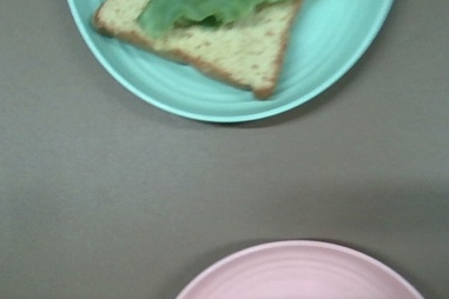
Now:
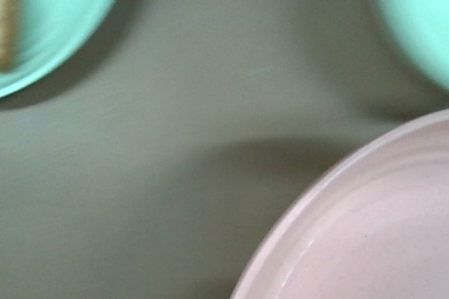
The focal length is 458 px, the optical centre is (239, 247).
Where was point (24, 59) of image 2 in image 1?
[281, 90]
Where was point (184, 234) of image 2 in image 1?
[379, 240]
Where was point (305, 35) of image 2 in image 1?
out of view
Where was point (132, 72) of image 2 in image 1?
[357, 106]
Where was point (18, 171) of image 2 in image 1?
[254, 175]
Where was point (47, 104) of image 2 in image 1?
[287, 125]
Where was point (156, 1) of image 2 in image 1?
[384, 54]
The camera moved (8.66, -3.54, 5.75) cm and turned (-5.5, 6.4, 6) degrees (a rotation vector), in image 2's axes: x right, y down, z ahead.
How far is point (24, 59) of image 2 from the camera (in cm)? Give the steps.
Match in image 1: (281, 90)
Lens distortion: small
With the camera's turn undone = (281, 90) rotated by (5.5, -6.4, -6) degrees = (211, 38)
Parallax in x = 211 - 24 = 187 px
Pixels from centre = 211 - 239 = -28 px
Depth = (focal length · move right - pixels from centre · move ahead) / parallax = (458 · 8.66 - (-28) · 5.75) / 187 = (3966.28 - (-161)) / 187 = 4127.28 / 187 = 22.1 cm
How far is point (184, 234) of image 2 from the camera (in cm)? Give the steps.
Match in image 1: (379, 240)
Lens distortion: small
With the camera's turn undone = (379, 240) rotated by (5.5, -6.4, -6) degrees = (322, 185)
Parallax in x = 322 - 184 = 138 px
Pixels from centre = 322 - 239 = 83 px
Depth = (focal length · move right - pixels from centre · move ahead) / parallax = (458 · 8.66 - 83 · 5.75) / 138 = (3966.28 - 477.25) / 138 = 3489.03 / 138 = 25.3 cm
